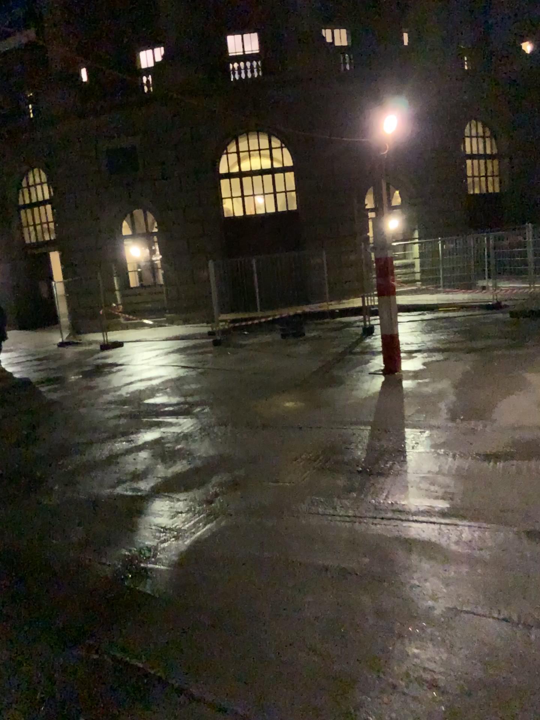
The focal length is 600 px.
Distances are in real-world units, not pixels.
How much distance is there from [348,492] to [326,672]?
1720 millimetres

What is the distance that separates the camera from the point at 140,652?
2.28 meters

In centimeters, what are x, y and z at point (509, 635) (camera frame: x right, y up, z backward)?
(87, -103, -217)

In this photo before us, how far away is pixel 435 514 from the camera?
3289 mm

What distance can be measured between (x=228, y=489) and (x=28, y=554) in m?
1.31

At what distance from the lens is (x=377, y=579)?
2.65m

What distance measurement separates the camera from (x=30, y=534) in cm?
336

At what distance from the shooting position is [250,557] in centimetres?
299

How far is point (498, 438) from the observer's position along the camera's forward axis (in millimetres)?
4430

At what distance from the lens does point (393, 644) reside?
7.15 feet

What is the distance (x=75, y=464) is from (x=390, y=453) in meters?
2.43

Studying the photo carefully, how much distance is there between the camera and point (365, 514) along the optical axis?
338 cm

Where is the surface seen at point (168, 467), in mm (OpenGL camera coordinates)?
(-756, -867, -4531)

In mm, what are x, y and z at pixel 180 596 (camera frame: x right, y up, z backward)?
(-391, -1077, -2645)

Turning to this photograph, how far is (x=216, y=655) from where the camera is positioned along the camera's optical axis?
2205 mm

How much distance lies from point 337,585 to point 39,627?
1278 millimetres
